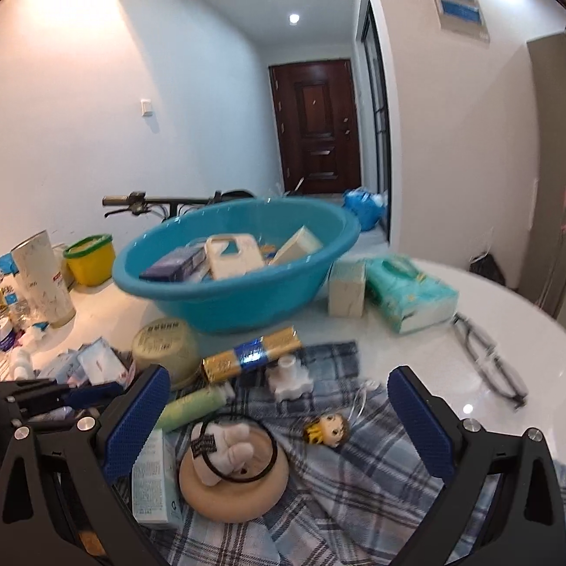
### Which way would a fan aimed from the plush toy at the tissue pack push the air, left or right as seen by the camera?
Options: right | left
right

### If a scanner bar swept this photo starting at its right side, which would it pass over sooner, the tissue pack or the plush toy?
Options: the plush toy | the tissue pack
the tissue pack

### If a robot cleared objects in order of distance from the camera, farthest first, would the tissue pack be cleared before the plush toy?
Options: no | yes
yes

